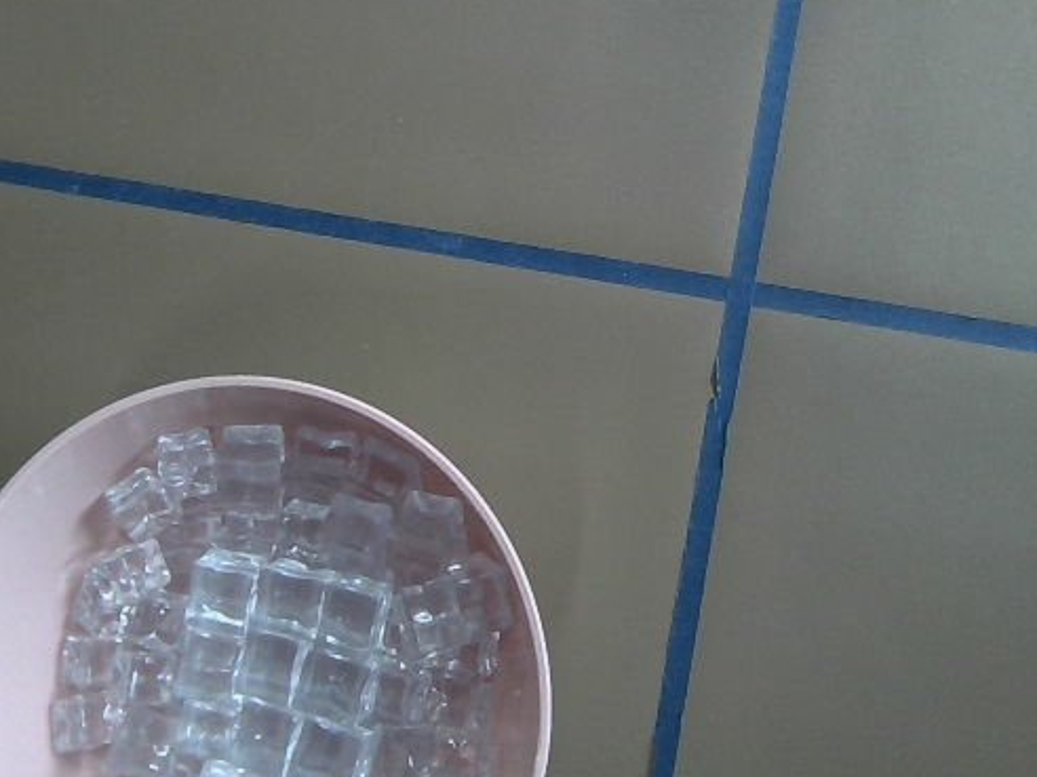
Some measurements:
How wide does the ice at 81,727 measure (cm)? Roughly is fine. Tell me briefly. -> I'd put it at 2 cm.
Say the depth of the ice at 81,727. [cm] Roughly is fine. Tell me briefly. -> Looks like 35 cm.
